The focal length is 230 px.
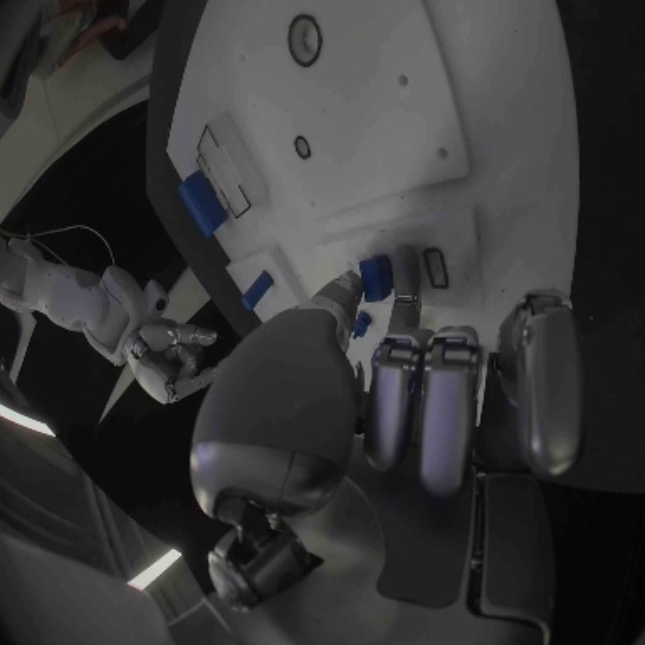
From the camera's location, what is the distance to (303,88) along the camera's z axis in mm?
96

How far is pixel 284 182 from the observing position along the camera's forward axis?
0.163 m

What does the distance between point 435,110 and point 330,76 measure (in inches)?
2.06

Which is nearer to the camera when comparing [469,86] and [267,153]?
[469,86]

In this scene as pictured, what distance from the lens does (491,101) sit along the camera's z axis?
5.6 centimetres

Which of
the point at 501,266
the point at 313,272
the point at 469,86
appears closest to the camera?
the point at 469,86

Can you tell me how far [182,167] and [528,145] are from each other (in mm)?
351

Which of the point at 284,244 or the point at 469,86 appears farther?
the point at 284,244

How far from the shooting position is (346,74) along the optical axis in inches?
3.13

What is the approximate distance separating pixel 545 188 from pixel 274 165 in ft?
0.564

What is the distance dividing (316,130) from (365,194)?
40 millimetres

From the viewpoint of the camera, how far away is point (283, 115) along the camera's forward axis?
0.115 meters

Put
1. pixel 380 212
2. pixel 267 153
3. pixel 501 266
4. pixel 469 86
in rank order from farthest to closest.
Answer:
pixel 267 153
pixel 380 212
pixel 501 266
pixel 469 86

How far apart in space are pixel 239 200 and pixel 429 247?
0.505 ft

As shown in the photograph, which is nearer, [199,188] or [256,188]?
[256,188]

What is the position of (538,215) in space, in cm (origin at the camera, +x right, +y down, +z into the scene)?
(9.6, -3.8, 6.8)

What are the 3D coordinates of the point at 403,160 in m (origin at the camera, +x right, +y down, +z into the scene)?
(0.036, -0.061, 0.091)

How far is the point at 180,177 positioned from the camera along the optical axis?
0.892 ft

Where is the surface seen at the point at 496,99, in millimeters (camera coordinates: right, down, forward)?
(65, -70, 55)

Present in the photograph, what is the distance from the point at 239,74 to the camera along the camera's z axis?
4.69 inches

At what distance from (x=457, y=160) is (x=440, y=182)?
0.018 metres

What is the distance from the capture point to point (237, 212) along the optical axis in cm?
19.2

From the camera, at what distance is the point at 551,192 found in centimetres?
5.8
